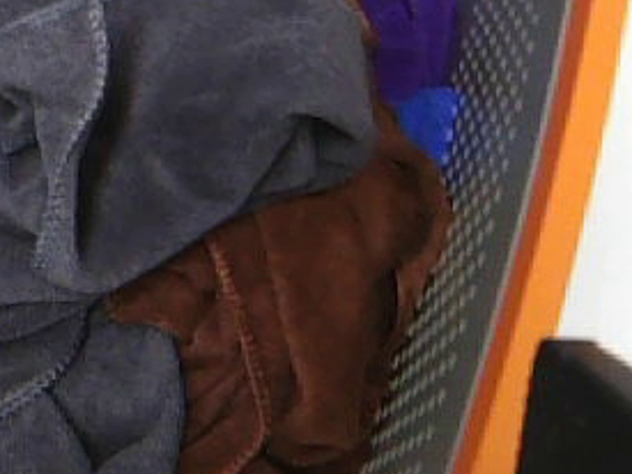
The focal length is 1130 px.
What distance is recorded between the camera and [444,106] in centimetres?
43.6

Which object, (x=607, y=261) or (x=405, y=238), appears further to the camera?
(x=607, y=261)

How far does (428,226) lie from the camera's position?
1.292 feet

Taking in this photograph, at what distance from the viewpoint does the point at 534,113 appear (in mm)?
324

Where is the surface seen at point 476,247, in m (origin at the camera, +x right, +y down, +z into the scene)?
(0.045, 0.002, 0.337)

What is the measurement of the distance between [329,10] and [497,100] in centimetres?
6.3

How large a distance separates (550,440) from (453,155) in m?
0.297

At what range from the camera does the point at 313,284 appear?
1.248 ft

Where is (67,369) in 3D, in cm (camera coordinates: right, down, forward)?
(-8.2, 4.4, 37.5)

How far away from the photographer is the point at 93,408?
369mm

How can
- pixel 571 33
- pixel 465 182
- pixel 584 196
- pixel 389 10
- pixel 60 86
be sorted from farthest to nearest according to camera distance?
1. pixel 389 10
2. pixel 465 182
3. pixel 60 86
4. pixel 571 33
5. pixel 584 196

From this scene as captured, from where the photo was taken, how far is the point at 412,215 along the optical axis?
0.393m

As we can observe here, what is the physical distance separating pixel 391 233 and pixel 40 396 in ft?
0.420

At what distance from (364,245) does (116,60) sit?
103 mm

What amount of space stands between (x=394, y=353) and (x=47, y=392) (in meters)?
0.115

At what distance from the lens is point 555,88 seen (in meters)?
0.311

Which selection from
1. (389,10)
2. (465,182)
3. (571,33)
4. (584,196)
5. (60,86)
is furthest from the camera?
(389,10)

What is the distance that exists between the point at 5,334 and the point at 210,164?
3.30 inches

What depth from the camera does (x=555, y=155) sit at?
0.292 metres

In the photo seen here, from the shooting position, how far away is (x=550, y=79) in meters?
0.320

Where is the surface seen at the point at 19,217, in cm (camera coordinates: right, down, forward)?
(-9.7, -0.6, 36.5)

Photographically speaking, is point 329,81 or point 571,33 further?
point 329,81
